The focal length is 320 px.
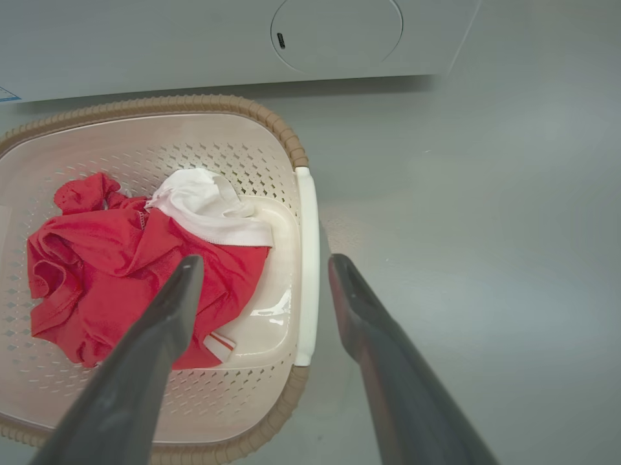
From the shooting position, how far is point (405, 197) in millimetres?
343

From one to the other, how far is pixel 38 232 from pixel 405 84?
1.281ft

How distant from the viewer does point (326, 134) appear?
0.373 meters

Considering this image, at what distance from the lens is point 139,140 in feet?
0.847

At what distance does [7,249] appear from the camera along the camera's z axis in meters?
0.245

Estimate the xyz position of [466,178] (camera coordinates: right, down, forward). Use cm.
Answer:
(15.3, -5.3, 33.8)

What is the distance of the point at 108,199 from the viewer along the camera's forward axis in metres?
0.276

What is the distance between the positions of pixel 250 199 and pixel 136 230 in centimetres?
10.1

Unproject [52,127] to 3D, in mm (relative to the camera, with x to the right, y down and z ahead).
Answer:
(-206, -85, 239)

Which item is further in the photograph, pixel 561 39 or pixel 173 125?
pixel 561 39

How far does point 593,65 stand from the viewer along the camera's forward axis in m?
0.346

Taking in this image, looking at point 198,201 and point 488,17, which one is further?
point 488,17

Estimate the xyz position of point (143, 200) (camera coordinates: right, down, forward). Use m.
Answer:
(-0.151, -0.029, 0.279)

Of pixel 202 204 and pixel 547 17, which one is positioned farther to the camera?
pixel 547 17

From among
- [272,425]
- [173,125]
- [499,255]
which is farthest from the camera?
[499,255]

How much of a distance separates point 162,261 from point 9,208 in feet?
0.471

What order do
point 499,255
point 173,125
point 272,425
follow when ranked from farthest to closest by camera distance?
point 499,255
point 173,125
point 272,425

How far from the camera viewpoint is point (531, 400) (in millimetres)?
271

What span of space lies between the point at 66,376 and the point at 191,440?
0.155 metres

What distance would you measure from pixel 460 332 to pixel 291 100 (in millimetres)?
307

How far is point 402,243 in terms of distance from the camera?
1.083 ft

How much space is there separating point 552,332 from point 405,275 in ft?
0.427

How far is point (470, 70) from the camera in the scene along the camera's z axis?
0.366m
